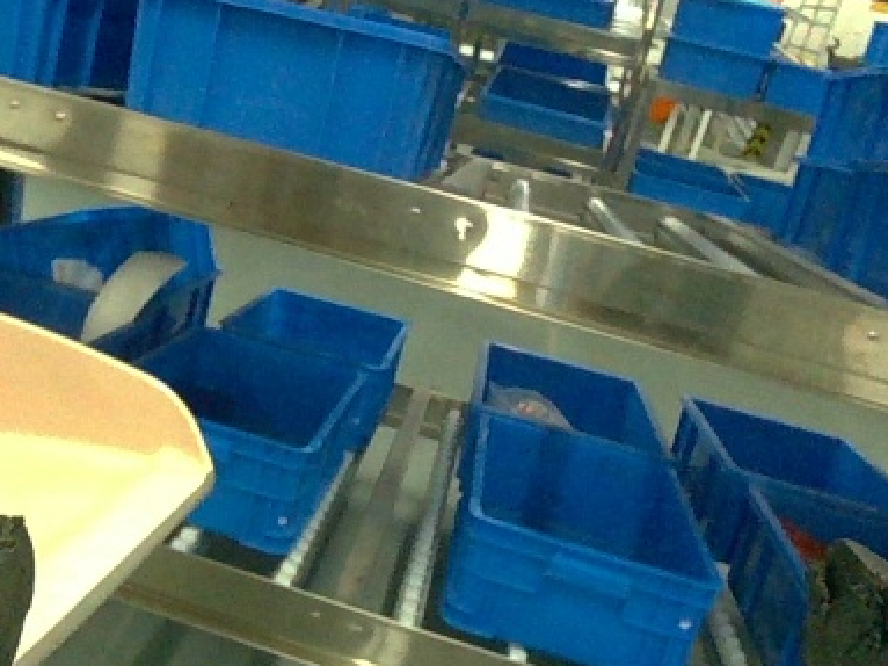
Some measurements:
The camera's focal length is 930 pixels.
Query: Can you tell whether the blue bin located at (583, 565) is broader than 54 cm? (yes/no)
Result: No
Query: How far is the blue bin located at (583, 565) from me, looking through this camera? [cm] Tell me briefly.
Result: From the viewpoint of this photo, the blue bin located at (583, 565) is 114.8 cm away.
